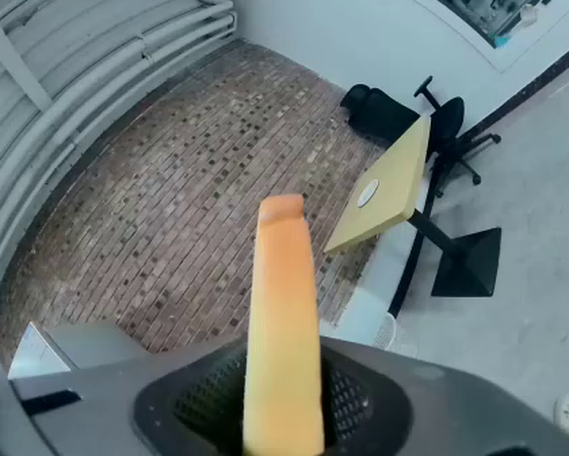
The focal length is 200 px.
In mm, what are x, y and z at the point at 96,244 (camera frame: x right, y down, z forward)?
(-1225, 95, 1034)

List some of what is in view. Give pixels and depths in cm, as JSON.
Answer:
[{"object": "bread", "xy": [283, 344], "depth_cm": 8.0}]

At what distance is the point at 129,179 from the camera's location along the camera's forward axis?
119.5 cm

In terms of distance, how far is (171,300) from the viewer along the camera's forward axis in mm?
1065

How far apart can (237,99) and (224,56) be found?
72.3 cm

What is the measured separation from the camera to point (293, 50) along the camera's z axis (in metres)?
1.772

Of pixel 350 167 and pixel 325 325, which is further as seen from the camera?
pixel 350 167

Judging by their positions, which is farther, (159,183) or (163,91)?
(163,91)

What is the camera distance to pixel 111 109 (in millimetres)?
1166

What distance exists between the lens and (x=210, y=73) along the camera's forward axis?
160.3 centimetres

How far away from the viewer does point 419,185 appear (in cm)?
60.6

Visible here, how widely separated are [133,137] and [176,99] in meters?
0.493

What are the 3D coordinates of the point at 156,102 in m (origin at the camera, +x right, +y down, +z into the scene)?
(-1.062, -1.080, 1.405)

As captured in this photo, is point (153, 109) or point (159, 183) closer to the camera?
point (159, 183)

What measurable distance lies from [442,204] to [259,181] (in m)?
1.550

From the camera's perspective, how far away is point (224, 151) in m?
1.400

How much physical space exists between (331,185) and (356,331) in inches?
41.11

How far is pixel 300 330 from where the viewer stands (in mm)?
84
